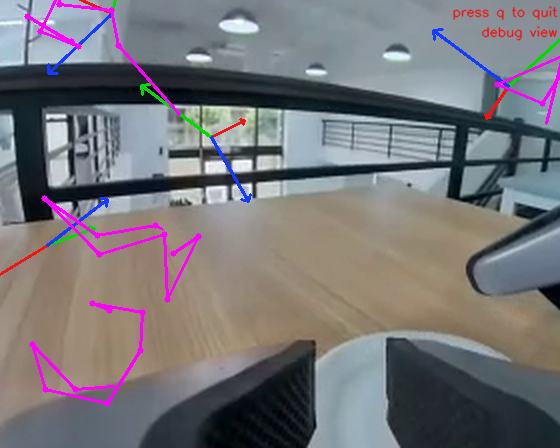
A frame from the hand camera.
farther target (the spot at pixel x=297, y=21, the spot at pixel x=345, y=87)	spot at pixel x=297, y=21
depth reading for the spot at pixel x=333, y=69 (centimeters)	685.6
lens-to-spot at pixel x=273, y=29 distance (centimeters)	618.9
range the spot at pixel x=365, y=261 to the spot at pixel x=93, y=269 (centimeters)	32.6
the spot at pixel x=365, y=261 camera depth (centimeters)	37.1
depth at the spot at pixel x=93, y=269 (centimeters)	34.7
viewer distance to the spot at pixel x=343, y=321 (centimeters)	26.2
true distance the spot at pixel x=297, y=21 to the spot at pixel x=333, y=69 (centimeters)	153.0
